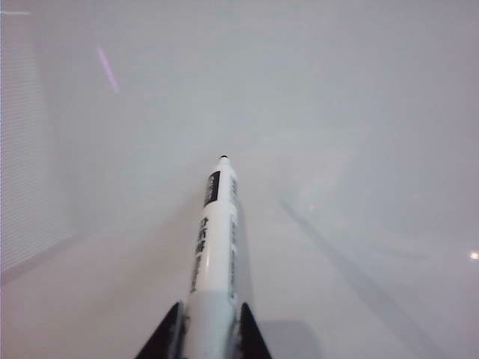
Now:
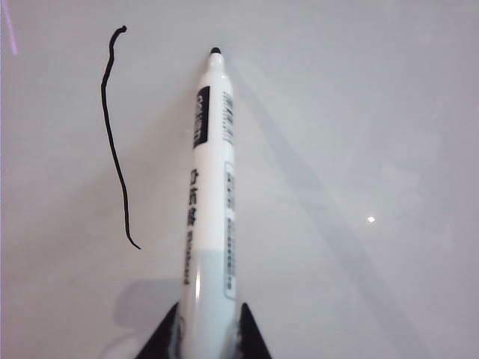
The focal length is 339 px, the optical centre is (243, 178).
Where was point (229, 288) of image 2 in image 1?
moved
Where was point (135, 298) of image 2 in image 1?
out of view
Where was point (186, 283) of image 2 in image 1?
on the gripper
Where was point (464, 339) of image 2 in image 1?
out of view
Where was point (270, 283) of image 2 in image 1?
out of view
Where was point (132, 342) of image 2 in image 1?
out of view
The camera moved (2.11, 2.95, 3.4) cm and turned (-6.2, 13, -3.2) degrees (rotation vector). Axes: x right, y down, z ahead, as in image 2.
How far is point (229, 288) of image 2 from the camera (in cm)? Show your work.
Same point in image 1: it moved, so can't triangulate
Depth by eye: about 9.3 cm
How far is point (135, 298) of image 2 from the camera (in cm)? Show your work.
Same point in image 1: out of view, so can't triangulate
Depth by eye: about 25.0 cm
